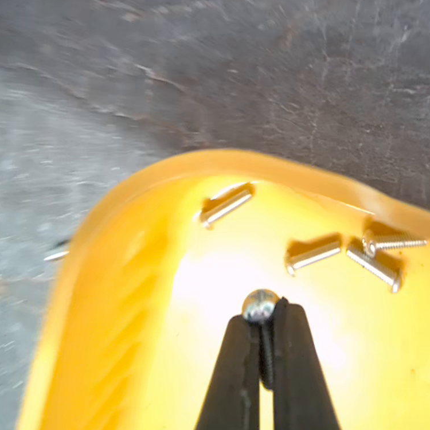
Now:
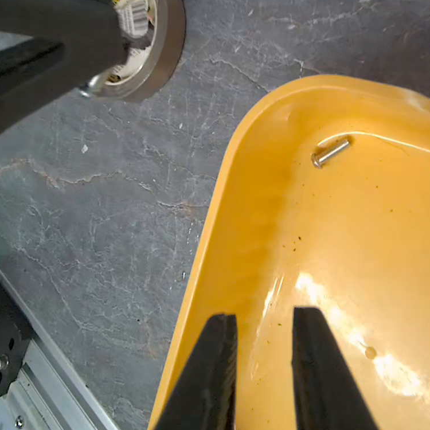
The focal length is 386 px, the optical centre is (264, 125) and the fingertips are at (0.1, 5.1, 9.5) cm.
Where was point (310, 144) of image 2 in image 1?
[197, 196]
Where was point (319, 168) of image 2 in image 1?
[209, 231]
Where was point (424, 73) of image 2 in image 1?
[314, 87]
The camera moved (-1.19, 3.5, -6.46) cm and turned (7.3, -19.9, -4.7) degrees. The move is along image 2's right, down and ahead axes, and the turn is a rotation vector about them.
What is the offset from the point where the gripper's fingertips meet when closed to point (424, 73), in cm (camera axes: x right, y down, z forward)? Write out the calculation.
Same point in image 1: (314, 87)
Lens distortion: small
Without the rotation = (314, 87) rotated by (-7.3, 19.9, 4.7) degrees = (464, 146)
Parallax in y = 146 - 73 = 73 px
Pixels from centre = 146 - 125 = 21 px
Depth = (focal length * move down - pixels from centre * move ahead) / parallax = (386 * 3.5 - 21 * (-6.46)) / 73 = (1351 - (-135.66)) / 73 = 1486.66 / 73 = 20.4 cm
Right of the camera: about 8.5 cm
Down from the camera: about -2.6 cm
Offset = (right, down, depth) - fingertips = (8.5, -2.6, 20.4) - (0.1, 5.1, 9.5) = (8.4, -7.7, 10.9) cm
Between the fingers? no
